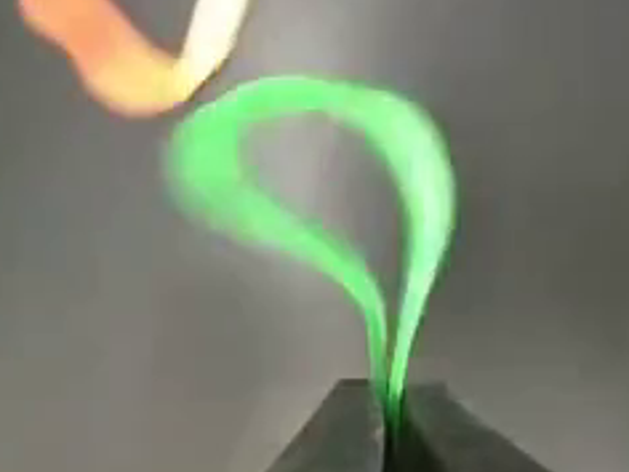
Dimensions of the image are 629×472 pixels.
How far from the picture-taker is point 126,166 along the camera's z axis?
8.13 inches

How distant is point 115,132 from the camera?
20.7 cm

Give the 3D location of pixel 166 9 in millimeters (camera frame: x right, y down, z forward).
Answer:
(-34, -52, 204)

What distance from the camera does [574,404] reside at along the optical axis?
0.647ft

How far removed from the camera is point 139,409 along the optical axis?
0.682ft

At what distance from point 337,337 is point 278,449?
30mm

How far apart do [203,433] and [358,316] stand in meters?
0.047

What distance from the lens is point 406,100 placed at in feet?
0.653

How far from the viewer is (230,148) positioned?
20.4 centimetres

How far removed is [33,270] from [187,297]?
0.039 m

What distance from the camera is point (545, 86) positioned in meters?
0.196

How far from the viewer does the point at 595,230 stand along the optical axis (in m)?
0.196

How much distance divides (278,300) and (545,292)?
0.061 metres

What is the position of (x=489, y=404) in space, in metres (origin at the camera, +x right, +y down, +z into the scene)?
(0.040, 0.039, 0.199)

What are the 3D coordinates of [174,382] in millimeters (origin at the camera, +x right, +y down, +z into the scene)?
(-33, 35, 207)

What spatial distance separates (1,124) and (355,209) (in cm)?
8.7

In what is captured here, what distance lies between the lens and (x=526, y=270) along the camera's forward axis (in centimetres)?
19.7
